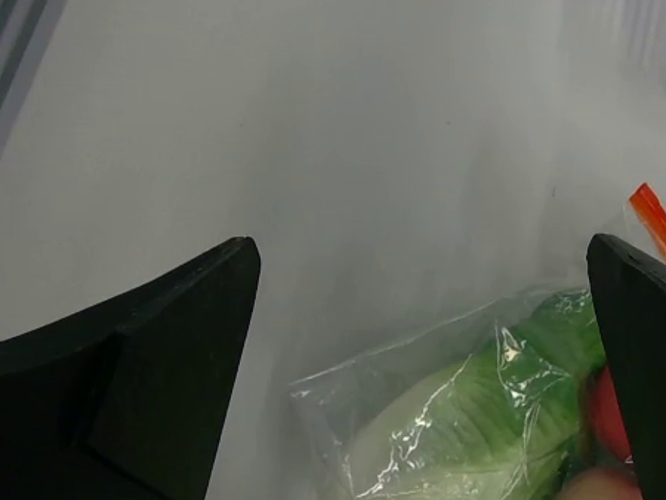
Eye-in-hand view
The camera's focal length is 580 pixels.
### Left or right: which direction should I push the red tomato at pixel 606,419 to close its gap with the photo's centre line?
Left.

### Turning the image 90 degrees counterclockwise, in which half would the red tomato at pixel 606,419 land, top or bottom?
Top.

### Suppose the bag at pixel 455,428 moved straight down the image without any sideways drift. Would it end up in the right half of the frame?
Yes.

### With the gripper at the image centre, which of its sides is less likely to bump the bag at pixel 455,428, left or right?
Left.

